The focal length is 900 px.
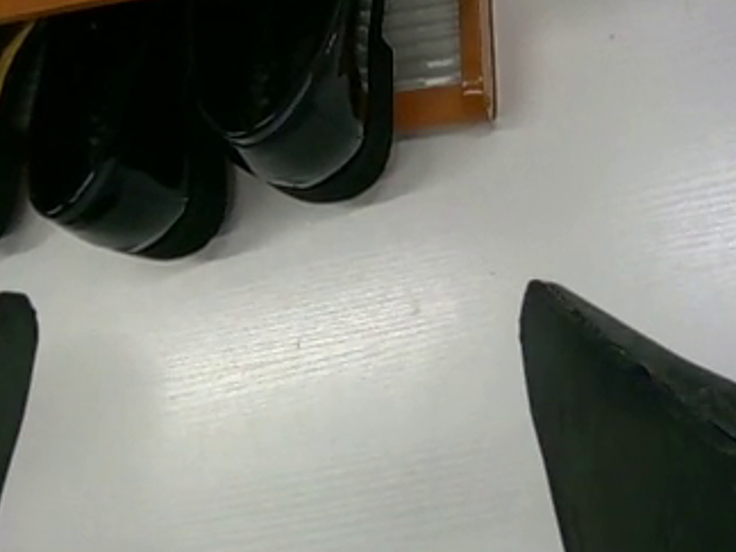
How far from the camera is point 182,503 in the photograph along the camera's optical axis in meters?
0.531

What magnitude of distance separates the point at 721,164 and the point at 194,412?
31.8 cm

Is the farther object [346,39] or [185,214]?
[185,214]

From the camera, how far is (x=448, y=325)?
1.602ft

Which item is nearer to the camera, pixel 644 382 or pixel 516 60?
pixel 644 382

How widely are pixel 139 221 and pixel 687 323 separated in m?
0.277

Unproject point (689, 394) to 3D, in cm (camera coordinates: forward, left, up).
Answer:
(10.0, -3.4, -1.2)

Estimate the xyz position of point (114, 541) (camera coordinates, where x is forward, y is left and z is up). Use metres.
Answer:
(0.544, 0.152, -0.159)

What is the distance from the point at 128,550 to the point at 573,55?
382 mm

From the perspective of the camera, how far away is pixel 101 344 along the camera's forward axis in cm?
55.3

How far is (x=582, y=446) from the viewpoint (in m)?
0.123

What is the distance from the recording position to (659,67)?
18.17 inches

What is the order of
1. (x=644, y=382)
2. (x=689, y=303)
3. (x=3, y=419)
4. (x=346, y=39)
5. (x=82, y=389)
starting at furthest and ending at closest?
(x=82, y=389) → (x=689, y=303) → (x=346, y=39) → (x=3, y=419) → (x=644, y=382)

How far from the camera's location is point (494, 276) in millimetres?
482

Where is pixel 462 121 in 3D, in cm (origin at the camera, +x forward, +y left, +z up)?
(47.0, -4.9, 8.1)

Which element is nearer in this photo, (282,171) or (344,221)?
(282,171)

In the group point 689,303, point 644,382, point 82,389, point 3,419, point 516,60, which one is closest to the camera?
point 644,382

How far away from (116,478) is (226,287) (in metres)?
0.135

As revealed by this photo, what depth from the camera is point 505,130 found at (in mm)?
484

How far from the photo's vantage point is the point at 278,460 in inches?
20.24

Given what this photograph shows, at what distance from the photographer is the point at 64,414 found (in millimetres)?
559

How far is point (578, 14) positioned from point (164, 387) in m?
0.317

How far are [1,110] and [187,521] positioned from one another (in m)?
0.269
